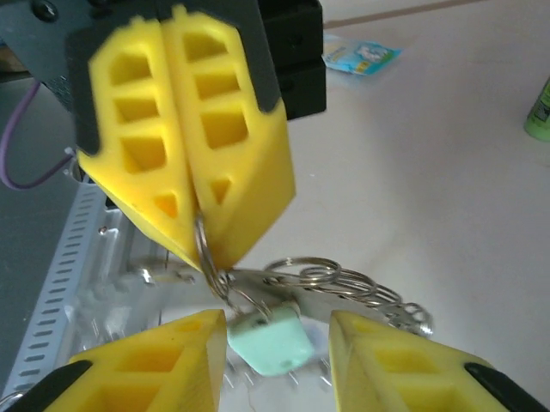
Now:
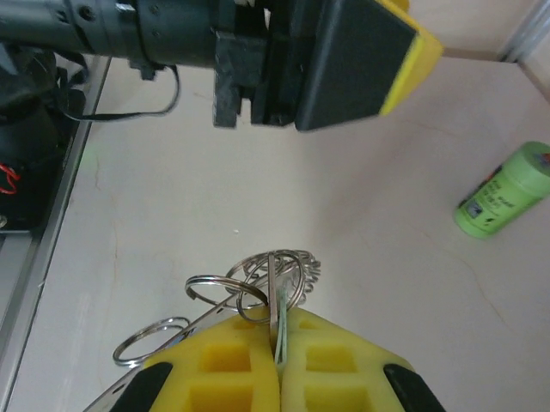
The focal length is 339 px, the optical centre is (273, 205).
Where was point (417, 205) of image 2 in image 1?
[482, 127]
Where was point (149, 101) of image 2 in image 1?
hidden
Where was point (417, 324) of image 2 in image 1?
[500, 222]
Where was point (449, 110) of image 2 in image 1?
[504, 42]
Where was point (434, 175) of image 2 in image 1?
[496, 99]
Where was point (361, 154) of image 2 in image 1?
[416, 98]
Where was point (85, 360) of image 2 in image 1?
hidden
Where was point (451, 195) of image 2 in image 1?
[518, 112]
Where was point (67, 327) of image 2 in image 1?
hidden
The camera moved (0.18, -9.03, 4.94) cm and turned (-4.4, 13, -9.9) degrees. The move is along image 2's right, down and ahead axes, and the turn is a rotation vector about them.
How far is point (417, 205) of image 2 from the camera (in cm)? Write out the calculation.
Same point in image 1: (482, 127)
Lens distortion: small
Without the rotation = (482, 127) rotated by (4.4, -13, 9.9) degrees = (401, 137)
Disparity in y = 137 - 205 = -68 px
Pixels from centre = 137 - 205 = -68 px
Depth = (focal length * move down - pixels from centre * move ahead) / disparity = (339 * (-9.03) - (-68) * 4.94) / (-68) = (-3061.17 - (-335.92)) / (-68) = -2725.25 / (-68) = 40.1 cm
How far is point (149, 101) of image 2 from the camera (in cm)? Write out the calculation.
Same point in image 1: hidden, so can't triangulate
Estimated depth ≈ 42.7 cm
